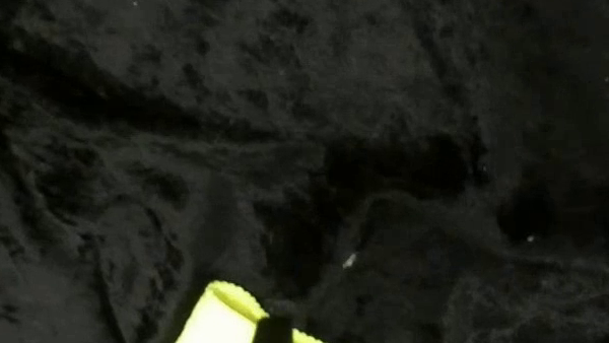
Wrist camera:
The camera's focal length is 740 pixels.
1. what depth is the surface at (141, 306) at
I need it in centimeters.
About 26.5 cm from the camera.
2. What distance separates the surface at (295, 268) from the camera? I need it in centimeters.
I'd estimate 24.7 cm.
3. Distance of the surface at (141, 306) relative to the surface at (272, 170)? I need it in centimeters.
Approximately 7.1 cm.
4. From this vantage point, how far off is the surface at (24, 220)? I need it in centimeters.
Close to 25.5 cm.
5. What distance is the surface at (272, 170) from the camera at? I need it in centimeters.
It's 24.3 cm away.
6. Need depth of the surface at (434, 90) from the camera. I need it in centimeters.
The surface at (434, 90) sits about 23.7 cm away.
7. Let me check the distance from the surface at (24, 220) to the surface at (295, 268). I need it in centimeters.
They're about 9.2 cm apart.
